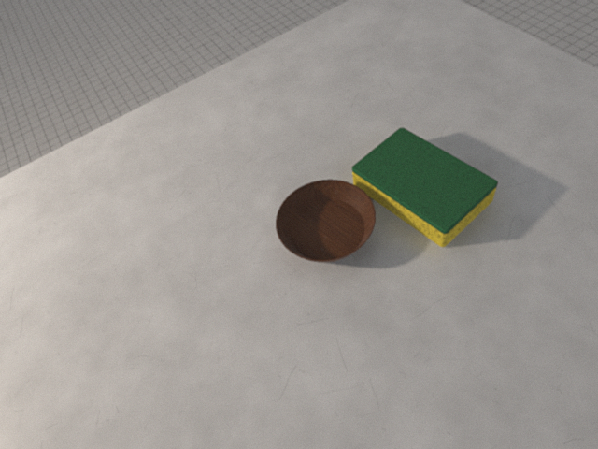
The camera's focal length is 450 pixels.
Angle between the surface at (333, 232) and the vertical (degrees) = 90
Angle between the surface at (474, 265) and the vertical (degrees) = 90
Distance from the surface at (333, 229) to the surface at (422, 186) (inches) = 4
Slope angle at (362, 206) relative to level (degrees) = 60
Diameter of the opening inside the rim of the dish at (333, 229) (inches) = 4
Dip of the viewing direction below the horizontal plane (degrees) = 53
